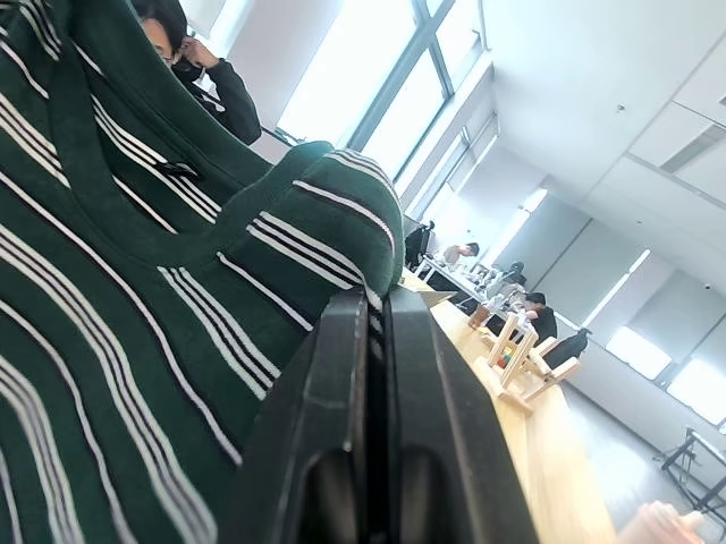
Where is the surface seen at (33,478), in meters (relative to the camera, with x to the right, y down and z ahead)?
(-0.111, 0.064, 0.113)

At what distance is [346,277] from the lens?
105mm

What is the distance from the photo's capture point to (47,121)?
147mm

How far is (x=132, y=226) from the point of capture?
0.463 ft

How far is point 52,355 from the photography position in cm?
12.9

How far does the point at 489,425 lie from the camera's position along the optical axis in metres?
0.059

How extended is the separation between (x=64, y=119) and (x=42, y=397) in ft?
0.380

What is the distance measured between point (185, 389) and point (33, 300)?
0.079 meters

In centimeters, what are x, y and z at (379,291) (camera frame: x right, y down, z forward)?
(0.4, 0.1, 9.9)

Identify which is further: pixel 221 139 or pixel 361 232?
pixel 221 139

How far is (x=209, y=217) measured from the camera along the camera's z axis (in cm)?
14.4

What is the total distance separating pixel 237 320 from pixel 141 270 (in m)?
0.053

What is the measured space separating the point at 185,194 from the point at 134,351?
0.067m

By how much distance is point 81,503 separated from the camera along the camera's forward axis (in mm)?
110

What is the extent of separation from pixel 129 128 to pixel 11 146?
0.157ft

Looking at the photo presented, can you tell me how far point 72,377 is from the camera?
127 millimetres

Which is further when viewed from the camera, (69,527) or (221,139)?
(221,139)

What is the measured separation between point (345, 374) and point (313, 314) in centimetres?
4.8

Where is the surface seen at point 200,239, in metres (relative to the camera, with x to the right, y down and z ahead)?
(-0.063, -0.019, 0.131)

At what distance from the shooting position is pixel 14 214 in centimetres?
13.8
